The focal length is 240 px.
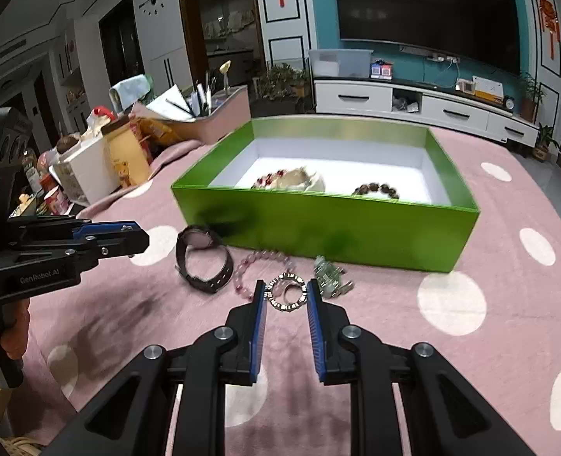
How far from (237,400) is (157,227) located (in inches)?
9.55

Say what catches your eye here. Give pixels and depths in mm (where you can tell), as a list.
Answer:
- tabletop (109,316): 191 mm
- beaded ring (286,292)

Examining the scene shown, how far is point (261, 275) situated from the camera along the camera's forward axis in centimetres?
21.7

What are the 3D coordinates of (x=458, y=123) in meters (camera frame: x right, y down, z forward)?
(1.376, -0.813, 1.343)

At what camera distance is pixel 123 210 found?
34.3cm

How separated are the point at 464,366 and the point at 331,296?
5.09 inches

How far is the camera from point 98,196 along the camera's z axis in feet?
1.263

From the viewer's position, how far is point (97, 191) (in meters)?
0.379

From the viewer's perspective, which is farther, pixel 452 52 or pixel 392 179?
pixel 452 52

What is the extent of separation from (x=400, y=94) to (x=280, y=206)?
190.7cm

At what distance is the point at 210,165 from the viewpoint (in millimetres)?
275

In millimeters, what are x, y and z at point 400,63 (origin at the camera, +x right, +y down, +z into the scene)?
(990, -1380, 1473)

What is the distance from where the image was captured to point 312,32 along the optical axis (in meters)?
1.531

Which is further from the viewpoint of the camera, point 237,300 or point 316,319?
point 237,300

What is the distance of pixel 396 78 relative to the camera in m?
1.565

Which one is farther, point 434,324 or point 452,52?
point 452,52

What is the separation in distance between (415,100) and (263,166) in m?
1.804

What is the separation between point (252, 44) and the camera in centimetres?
314.3
